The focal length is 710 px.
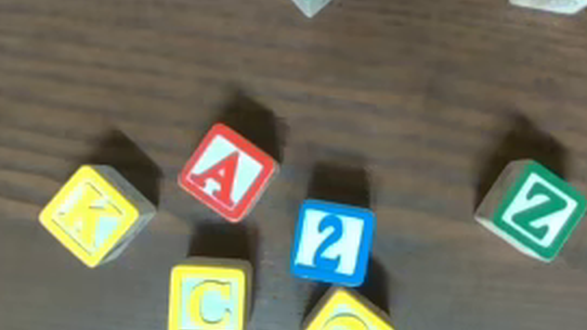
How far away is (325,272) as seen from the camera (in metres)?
0.276

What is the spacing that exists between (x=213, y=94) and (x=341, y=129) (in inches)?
2.27

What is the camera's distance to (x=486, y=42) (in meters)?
0.305

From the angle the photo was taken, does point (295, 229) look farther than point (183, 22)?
No

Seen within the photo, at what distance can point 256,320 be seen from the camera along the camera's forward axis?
0.307 m

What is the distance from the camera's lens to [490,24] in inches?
12.03

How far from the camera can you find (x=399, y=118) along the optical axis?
306mm

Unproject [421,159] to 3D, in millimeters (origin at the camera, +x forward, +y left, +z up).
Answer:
(305, -56, 2)

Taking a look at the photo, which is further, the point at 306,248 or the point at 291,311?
the point at 291,311

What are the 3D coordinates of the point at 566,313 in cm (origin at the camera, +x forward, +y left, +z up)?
(30.1, -12.0, -6.5)

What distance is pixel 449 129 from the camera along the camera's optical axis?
12.02 inches

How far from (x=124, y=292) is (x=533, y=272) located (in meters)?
0.180

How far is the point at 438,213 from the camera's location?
0.304 m

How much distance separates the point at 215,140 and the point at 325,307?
79mm

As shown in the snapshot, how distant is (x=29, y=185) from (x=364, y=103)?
0.152m

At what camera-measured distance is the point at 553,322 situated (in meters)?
0.301

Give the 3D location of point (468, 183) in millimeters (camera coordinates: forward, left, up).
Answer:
(304, -76, -8)

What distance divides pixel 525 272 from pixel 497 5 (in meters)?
0.116

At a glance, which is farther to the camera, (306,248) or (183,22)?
(183,22)

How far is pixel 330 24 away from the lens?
0.309 m

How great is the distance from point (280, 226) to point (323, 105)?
2.20 inches
